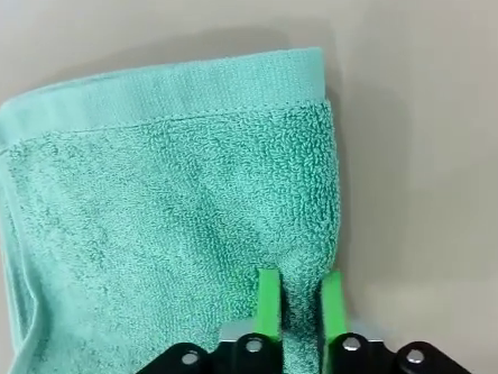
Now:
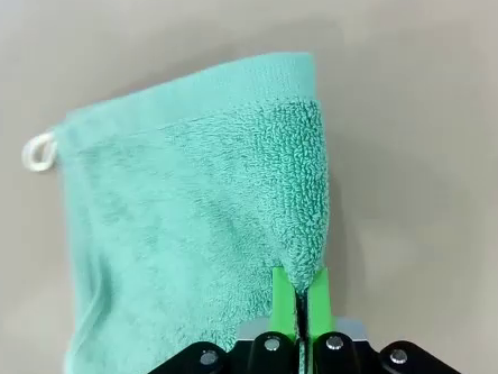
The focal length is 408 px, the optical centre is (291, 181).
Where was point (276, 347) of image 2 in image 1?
on the gripper
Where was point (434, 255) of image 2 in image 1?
out of view
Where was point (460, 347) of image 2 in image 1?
out of view
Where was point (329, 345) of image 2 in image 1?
on the gripper
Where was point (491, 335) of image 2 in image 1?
out of view
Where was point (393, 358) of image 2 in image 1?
on the gripper
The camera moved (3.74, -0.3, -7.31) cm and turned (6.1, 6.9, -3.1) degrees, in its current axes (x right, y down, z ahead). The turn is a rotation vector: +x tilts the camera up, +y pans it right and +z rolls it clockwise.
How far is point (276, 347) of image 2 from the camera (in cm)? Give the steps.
Match in image 1: it moves with the camera, so can't triangulate
Estimated depth ≈ 10.4 cm
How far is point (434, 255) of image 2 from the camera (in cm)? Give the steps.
Match in image 1: out of view, so can't triangulate
Estimated depth ≈ 22.4 cm
